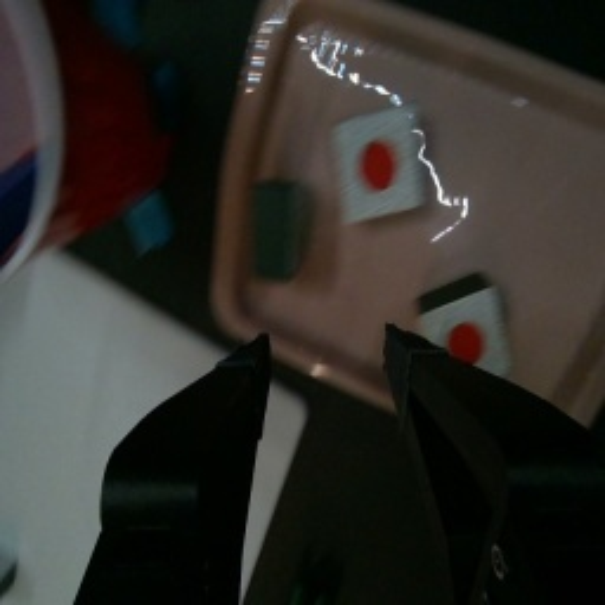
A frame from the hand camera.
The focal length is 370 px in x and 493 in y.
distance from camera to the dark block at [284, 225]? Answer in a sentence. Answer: The dark block at [284, 225] sits about 229 mm away.
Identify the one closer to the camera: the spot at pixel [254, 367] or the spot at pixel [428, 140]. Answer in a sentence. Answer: The spot at pixel [254, 367] is closer to the camera.
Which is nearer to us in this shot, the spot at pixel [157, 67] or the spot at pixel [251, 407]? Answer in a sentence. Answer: It looks like the spot at pixel [251, 407] is nearer.
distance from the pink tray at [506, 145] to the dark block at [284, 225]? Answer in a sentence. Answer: I get 130 mm.
